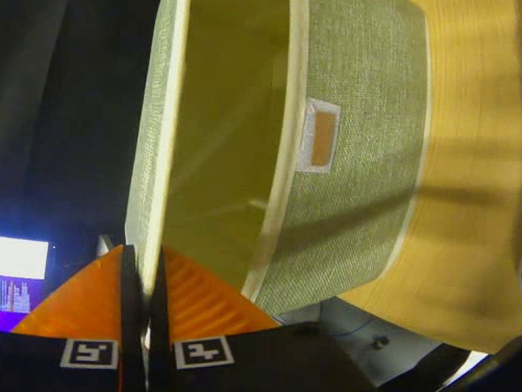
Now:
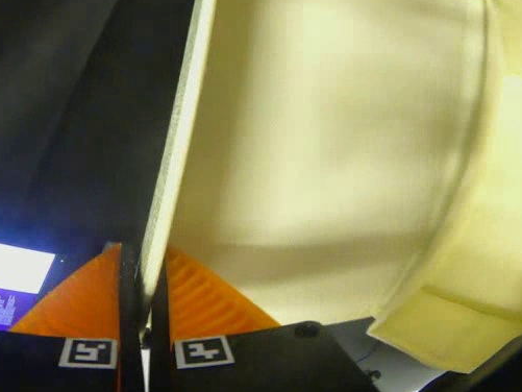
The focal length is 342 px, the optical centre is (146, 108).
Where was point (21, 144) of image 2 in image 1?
[10, 162]
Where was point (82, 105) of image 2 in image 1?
[48, 127]
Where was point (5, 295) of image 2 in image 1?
[19, 283]
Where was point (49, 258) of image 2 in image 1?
[45, 245]
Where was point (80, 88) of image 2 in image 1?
[43, 114]
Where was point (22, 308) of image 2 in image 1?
[33, 297]
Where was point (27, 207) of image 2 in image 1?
[25, 210]
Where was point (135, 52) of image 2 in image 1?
[78, 80]
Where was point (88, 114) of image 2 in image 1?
[53, 132]
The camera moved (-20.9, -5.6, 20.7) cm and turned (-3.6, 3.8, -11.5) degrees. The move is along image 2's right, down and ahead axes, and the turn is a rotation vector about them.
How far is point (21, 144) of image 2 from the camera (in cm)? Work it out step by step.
Same point in image 1: (10, 162)
Lens distortion: too large to triangulate
Depth by eye ≈ 70.9 cm
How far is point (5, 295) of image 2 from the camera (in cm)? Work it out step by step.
Same point in image 1: (19, 283)
Lens distortion: too large to triangulate
Depth by eye ≈ 64.0 cm
